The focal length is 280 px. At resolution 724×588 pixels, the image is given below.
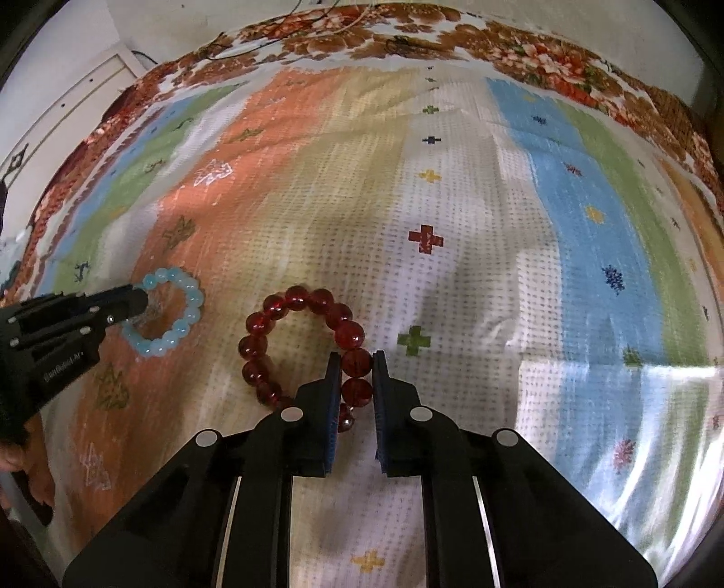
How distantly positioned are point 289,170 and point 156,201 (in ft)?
0.46

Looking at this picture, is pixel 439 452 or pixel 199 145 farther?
pixel 199 145

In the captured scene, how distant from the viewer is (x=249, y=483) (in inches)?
1.95

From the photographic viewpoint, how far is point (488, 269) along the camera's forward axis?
14.0cm

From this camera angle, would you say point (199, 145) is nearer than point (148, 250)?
No

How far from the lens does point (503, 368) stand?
0.383 feet

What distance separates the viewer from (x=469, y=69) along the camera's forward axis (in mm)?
296

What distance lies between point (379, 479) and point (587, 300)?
150mm

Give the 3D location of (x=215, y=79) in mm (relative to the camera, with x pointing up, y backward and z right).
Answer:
(453, -388, -304)

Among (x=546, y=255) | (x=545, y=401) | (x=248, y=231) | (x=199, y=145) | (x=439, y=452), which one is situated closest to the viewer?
(x=439, y=452)

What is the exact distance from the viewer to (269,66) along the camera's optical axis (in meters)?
0.37

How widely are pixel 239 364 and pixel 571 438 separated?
0.18m

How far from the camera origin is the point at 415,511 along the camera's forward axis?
93mm

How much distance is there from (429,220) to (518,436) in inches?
5.04

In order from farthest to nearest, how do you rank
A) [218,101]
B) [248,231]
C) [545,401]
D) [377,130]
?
[218,101]
[377,130]
[248,231]
[545,401]

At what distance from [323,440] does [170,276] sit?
160 millimetres

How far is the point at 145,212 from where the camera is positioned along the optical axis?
202mm

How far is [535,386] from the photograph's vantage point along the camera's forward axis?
0.364 feet

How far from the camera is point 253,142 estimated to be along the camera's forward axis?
9.02 inches

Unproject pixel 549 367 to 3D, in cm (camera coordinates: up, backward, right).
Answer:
(-3.6, -11.3, 9.5)

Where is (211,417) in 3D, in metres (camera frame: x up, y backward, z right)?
(-0.063, -0.121, -0.079)

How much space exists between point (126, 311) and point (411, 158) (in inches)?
8.96
